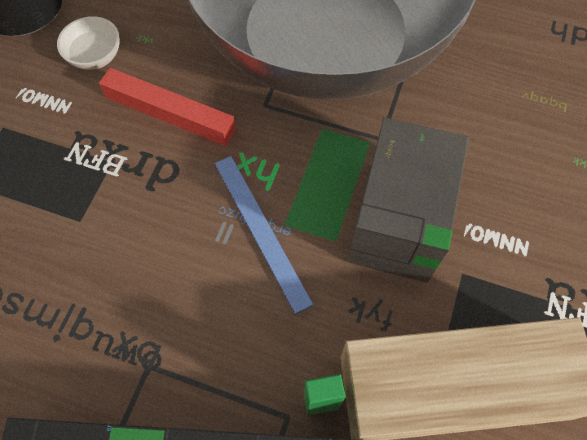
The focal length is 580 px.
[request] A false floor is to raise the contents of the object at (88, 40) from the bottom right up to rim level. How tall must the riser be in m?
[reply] 0.011m.
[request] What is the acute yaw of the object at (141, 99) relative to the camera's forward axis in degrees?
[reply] 65 deg.
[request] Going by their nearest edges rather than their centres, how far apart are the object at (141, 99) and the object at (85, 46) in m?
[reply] 0.014m.
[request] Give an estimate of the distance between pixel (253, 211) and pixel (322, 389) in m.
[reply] 0.157m.
